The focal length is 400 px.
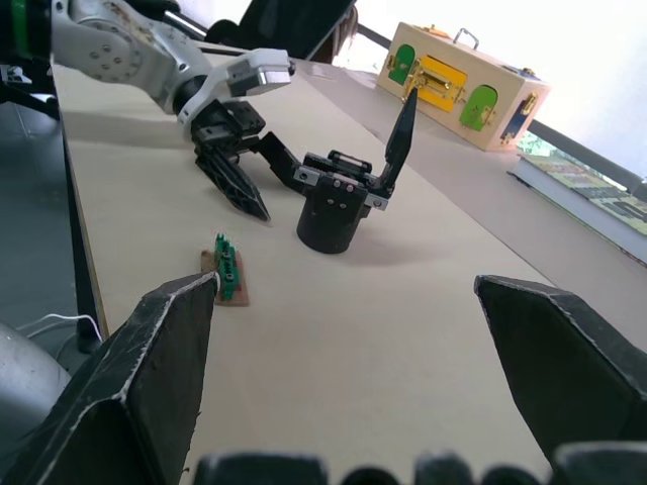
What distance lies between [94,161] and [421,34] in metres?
0.683

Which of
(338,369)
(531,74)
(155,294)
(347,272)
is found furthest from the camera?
(531,74)

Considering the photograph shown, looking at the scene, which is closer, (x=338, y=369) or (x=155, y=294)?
(x=155, y=294)

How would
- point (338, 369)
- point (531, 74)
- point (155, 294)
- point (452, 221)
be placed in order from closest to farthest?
point (155, 294) → point (338, 369) → point (452, 221) → point (531, 74)

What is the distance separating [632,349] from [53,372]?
47.5cm

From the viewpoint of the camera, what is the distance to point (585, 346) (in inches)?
2.61

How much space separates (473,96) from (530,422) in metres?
0.733

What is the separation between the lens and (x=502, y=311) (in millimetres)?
93

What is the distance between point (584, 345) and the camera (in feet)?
0.218

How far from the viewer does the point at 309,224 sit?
30.7 centimetres

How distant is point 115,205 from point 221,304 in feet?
0.390

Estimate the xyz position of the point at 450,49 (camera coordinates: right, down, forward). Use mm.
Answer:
(230, -356, 740)

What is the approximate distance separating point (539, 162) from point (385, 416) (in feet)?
1.869

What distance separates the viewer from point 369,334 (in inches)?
10.24

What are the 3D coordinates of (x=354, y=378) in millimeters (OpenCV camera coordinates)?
(16, 80, 229)

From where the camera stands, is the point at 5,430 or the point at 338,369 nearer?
the point at 338,369

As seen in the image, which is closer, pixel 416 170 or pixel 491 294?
pixel 491 294

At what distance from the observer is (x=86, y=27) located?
11.68 inches

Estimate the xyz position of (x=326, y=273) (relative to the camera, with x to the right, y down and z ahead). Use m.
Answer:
(-0.001, 0.026, 0.300)

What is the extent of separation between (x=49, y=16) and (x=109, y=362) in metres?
0.337

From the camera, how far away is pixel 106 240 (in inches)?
10.07

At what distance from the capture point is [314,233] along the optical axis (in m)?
0.309

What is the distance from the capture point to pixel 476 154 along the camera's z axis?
0.683 meters
